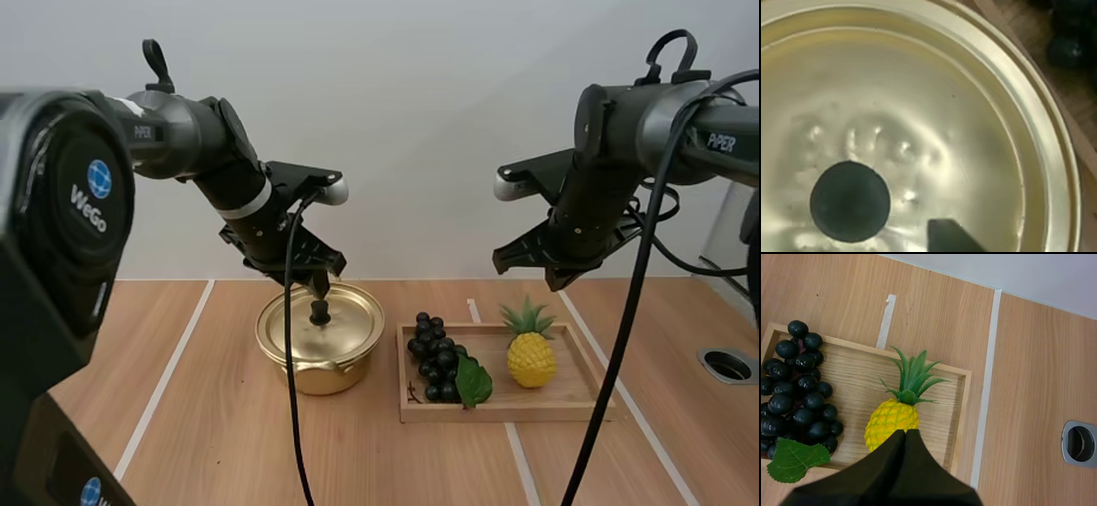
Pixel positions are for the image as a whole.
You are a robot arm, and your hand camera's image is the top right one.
**From this photo, how wide is the knob @ (849, 200), in centimeters? Reply in plain English.**
Maybe 2.5 centimetres.

